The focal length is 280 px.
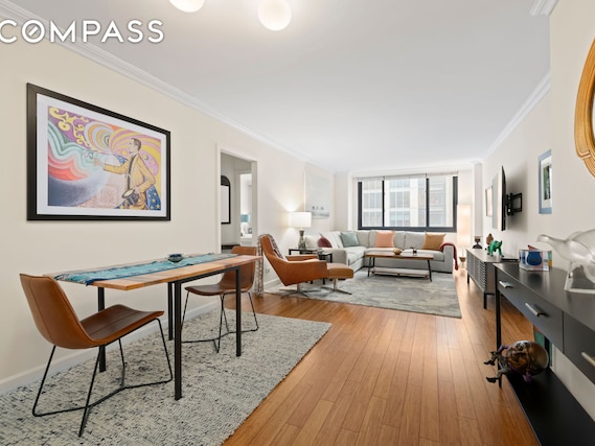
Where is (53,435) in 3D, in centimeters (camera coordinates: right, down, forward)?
(-123, 107, 150)

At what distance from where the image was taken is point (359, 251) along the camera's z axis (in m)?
6.15

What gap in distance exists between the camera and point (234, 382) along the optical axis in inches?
76.3

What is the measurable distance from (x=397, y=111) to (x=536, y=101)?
4.76 ft

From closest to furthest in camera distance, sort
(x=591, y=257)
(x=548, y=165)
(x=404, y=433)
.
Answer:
(x=591, y=257) < (x=404, y=433) < (x=548, y=165)

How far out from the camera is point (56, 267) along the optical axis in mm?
2154

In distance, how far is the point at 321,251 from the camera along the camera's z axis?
5156 mm

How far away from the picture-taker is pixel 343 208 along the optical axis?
7798 millimetres

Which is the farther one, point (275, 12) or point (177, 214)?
point (177, 214)

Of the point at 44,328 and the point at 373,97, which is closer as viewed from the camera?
the point at 44,328

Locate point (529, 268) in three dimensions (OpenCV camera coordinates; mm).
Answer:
(1432, 283, 1679)

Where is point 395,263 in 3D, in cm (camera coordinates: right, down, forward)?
(219, 90, 619)

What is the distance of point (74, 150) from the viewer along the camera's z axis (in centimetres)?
225

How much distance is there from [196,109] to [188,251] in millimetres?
1634

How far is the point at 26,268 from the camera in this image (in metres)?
2.01

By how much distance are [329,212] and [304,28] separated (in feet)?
18.4

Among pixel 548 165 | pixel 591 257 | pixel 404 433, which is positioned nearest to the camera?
pixel 591 257

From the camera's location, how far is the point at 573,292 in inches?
45.1

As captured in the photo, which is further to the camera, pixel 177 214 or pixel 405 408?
pixel 177 214

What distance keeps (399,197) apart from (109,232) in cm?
673

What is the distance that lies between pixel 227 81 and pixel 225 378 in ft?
8.53

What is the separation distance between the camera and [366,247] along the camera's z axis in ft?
23.5

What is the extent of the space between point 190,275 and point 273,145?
342 centimetres
